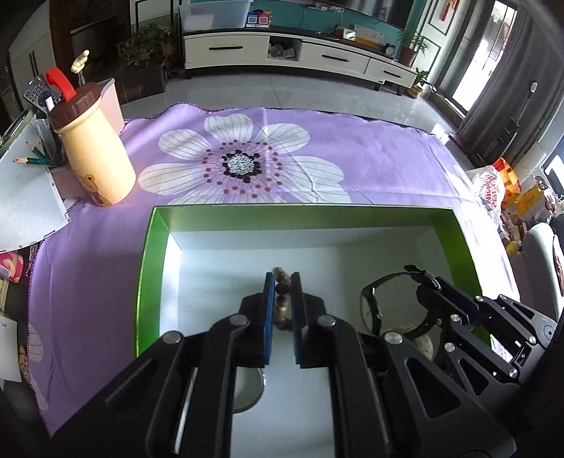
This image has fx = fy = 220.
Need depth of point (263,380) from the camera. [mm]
141 mm

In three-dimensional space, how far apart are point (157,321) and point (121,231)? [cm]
12.9 cm

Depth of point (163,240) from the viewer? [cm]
14.4 cm

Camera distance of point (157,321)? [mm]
119 mm

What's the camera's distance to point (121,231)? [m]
0.189 m

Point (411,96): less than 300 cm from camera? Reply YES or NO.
YES

